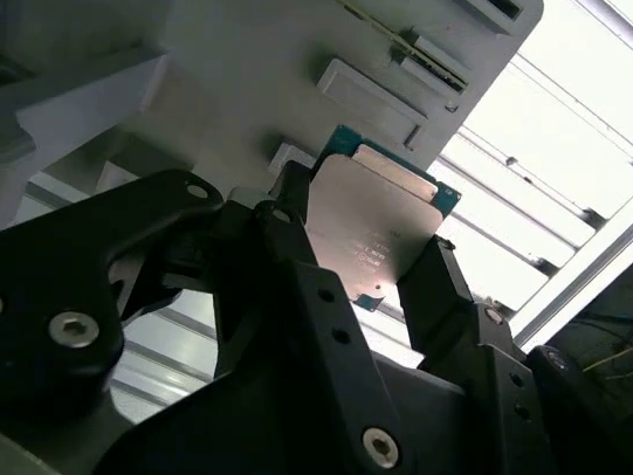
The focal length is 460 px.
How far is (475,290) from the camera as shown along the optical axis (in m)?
0.294

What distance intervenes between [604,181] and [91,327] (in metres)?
0.280

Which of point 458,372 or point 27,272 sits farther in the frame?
point 458,372

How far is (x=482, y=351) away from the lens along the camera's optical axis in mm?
98

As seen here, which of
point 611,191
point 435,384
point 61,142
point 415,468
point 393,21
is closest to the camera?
point 415,468

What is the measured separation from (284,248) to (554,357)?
0.069 metres

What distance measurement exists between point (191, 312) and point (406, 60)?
0.669 ft

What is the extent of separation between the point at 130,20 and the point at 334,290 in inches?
7.67

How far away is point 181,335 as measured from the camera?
0.314 m

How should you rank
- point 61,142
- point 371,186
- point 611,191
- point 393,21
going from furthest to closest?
1. point 611,191
2. point 393,21
3. point 61,142
4. point 371,186

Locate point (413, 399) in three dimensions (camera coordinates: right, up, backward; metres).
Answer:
(0.017, -0.029, -0.081)

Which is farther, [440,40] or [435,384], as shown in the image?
[440,40]

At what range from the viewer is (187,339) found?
1.035 ft

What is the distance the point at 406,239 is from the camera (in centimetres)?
14.5

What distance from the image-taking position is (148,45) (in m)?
0.224

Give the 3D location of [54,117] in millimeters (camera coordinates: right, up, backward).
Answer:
(-79, 36, -143)

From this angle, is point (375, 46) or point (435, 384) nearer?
point (435, 384)

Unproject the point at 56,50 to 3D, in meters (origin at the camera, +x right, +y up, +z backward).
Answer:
(-0.124, 0.090, -0.226)

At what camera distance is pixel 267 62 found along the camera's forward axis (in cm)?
22.6

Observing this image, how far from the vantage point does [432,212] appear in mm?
140

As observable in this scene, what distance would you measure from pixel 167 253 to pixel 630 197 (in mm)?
271

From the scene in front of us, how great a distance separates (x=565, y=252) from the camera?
280 millimetres

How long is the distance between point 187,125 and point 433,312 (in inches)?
6.67
